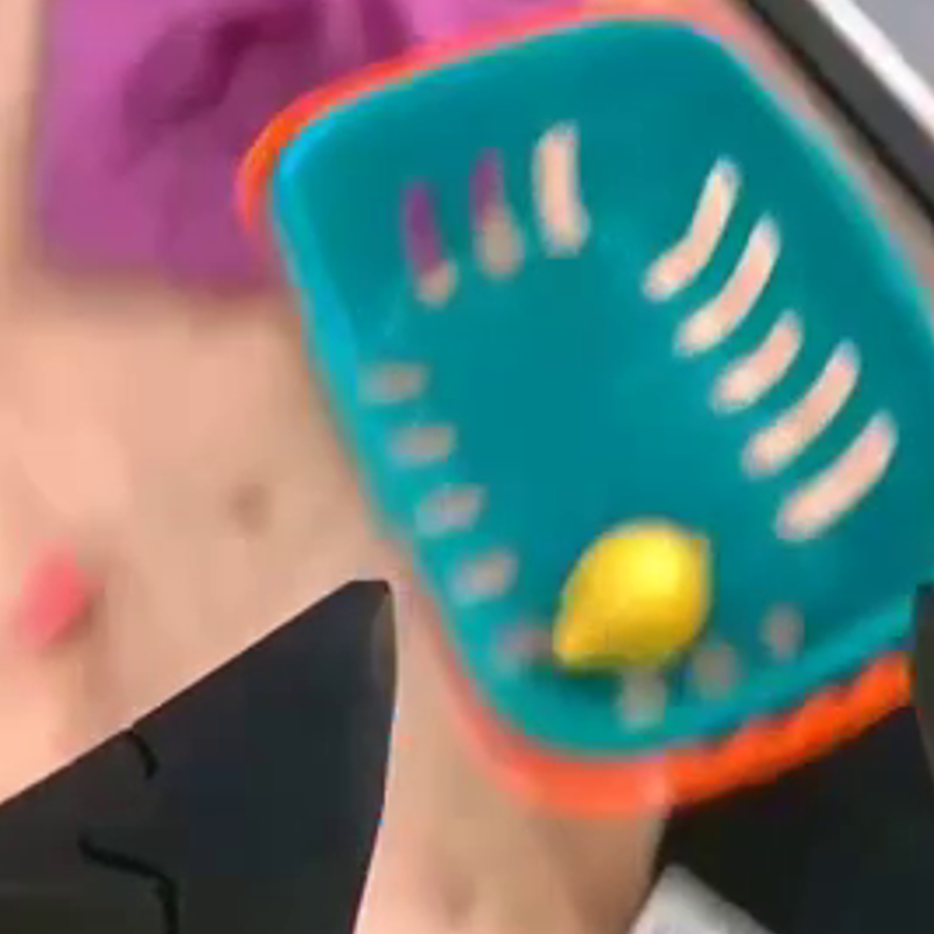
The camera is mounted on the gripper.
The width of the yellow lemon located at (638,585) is 4.7 cm.
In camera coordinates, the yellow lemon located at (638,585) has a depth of 36.8 cm.
